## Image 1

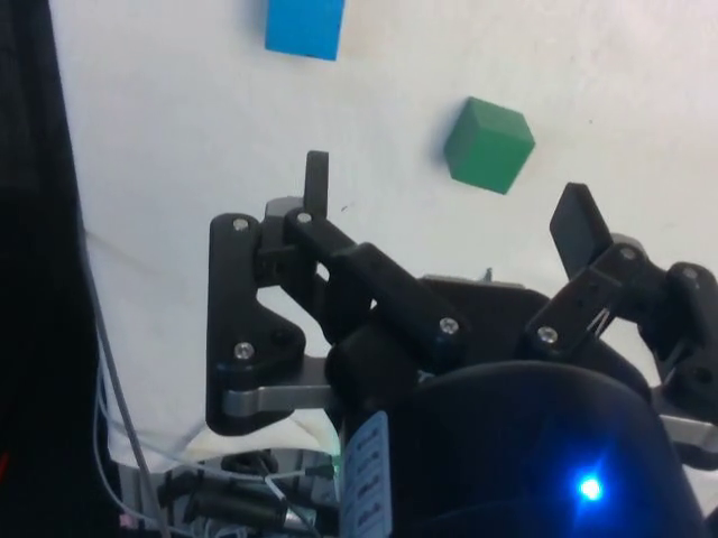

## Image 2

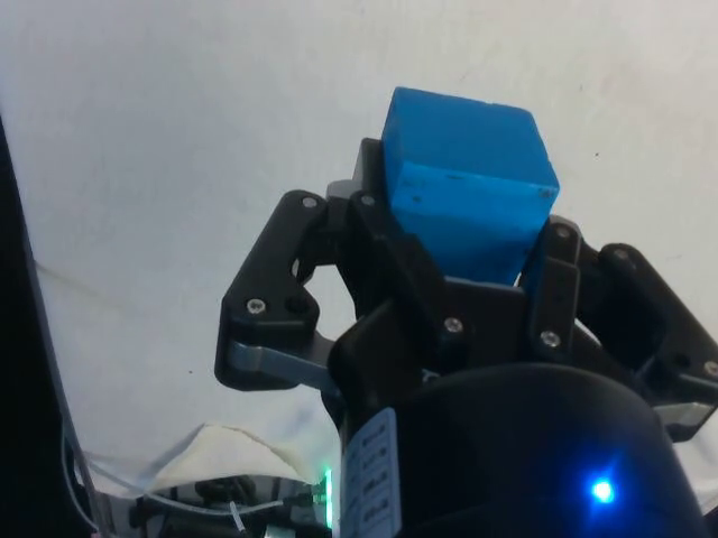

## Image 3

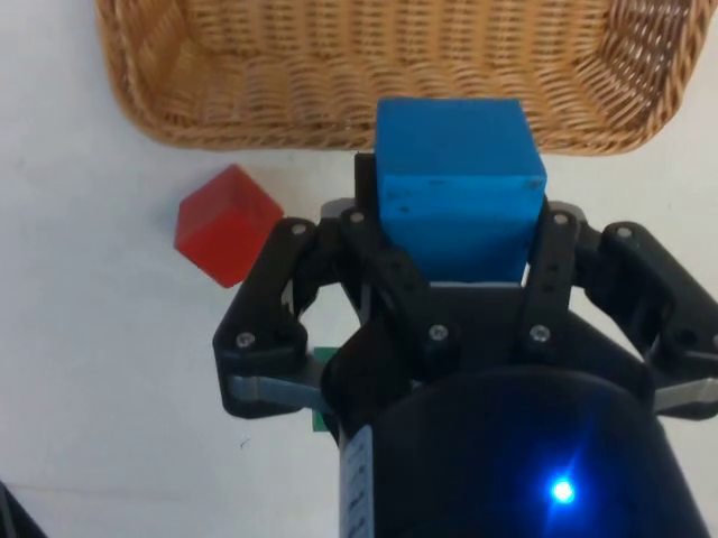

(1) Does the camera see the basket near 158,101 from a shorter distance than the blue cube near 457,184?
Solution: No
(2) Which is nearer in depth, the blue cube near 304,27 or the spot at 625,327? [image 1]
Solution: blue cube near 304,27
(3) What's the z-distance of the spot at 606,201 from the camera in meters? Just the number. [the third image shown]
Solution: 0.489
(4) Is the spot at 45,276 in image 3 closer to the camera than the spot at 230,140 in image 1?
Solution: Yes
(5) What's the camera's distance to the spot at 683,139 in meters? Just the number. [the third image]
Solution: 0.459
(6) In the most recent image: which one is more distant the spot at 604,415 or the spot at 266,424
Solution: spot at 266,424
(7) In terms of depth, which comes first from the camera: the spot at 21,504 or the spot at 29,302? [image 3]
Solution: spot at 29,302
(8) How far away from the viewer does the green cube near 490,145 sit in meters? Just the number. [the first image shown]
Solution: 0.518
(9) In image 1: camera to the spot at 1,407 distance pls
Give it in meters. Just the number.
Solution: 1.068
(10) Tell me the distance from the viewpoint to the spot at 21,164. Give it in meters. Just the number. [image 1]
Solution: 1.447
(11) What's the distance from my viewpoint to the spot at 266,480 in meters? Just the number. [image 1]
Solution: 0.831
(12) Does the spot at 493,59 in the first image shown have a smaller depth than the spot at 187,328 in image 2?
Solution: Yes
